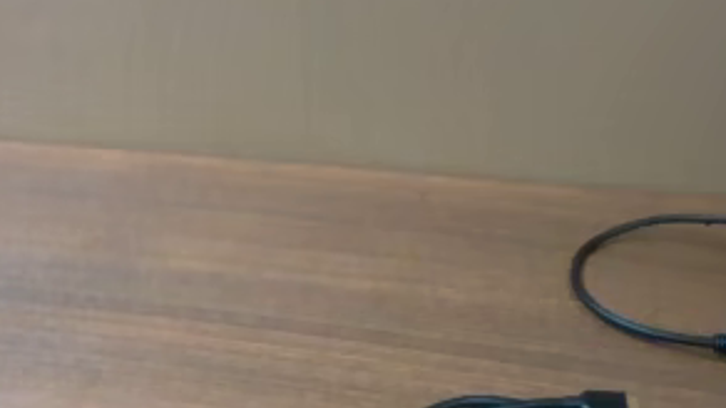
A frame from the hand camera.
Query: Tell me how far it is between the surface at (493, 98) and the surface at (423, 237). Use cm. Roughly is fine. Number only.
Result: 13
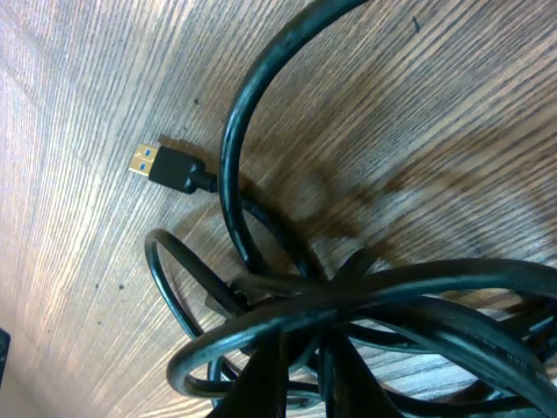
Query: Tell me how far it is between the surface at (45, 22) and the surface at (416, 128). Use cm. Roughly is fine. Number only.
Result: 17
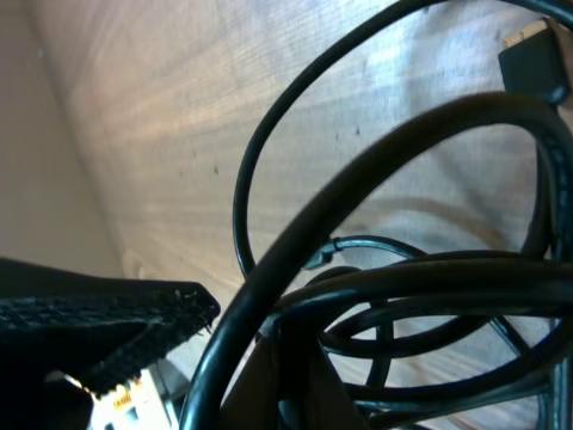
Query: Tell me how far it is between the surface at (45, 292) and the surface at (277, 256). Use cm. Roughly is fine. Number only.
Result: 9
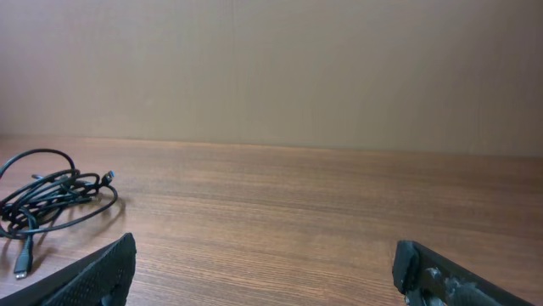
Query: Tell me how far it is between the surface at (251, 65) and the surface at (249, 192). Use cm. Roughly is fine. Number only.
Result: 28
